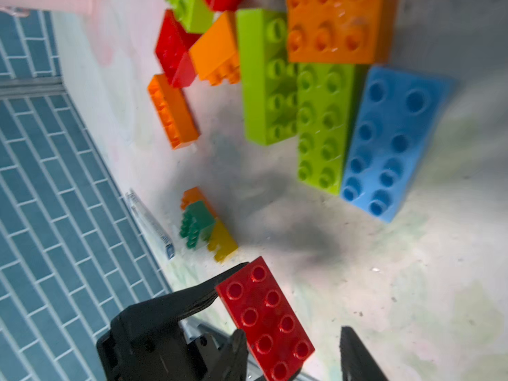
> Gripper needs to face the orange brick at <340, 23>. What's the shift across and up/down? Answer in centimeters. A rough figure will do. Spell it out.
right two centimetres; up eleven centimetres
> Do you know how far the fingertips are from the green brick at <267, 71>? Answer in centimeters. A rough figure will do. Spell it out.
thirteen centimetres
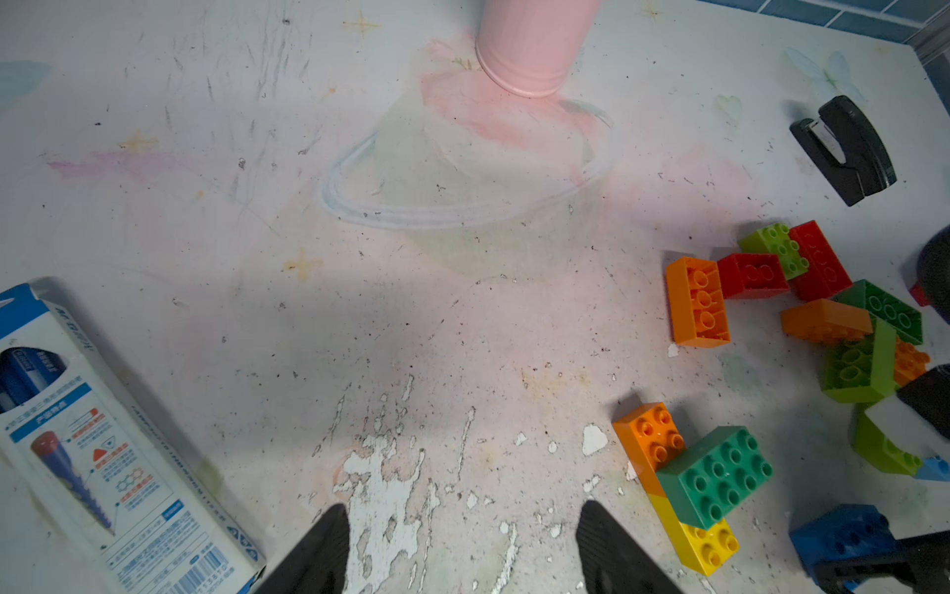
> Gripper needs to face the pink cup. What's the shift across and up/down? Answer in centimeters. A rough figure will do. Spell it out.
right five centimetres; up sixteen centimetres
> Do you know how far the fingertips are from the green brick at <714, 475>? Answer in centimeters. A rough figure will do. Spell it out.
nineteen centimetres
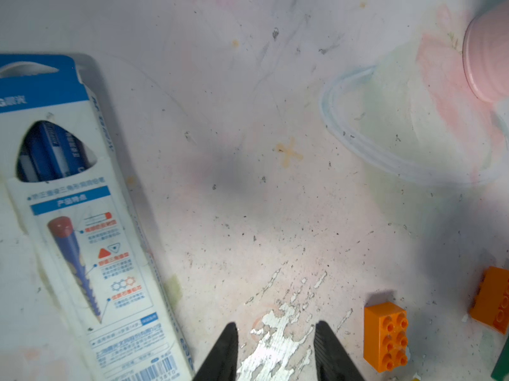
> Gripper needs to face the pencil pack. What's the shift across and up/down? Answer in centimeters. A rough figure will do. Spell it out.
left twelve centimetres; up eight centimetres
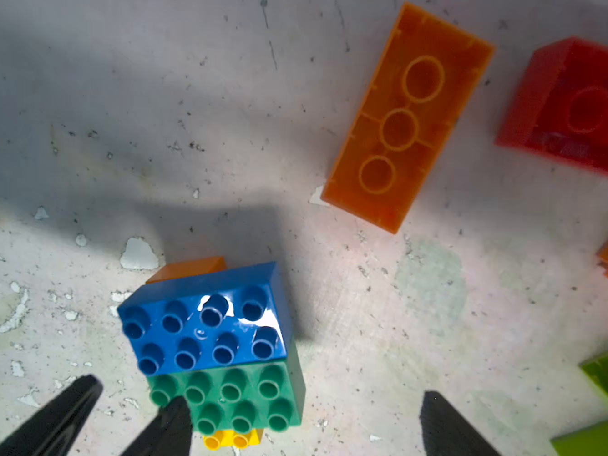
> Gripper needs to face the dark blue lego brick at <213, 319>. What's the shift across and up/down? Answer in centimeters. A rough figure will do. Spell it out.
left three centimetres; up one centimetre
